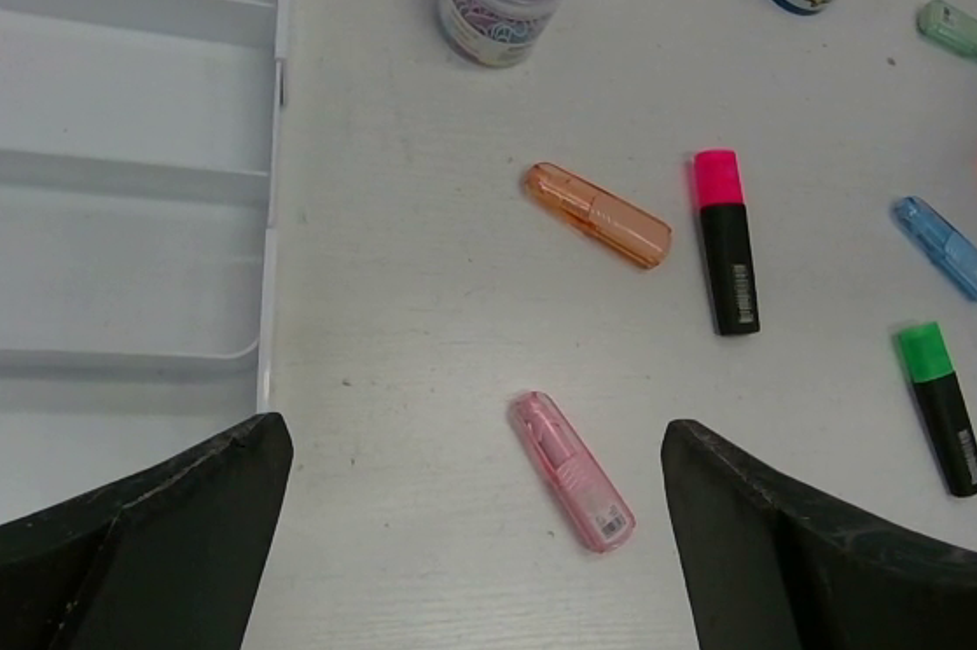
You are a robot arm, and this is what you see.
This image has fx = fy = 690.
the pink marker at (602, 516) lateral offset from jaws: 55 mm right
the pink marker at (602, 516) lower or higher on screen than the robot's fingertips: lower
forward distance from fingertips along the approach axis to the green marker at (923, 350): 180 mm
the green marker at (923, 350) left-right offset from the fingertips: 259 mm right
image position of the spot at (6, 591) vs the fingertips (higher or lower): lower
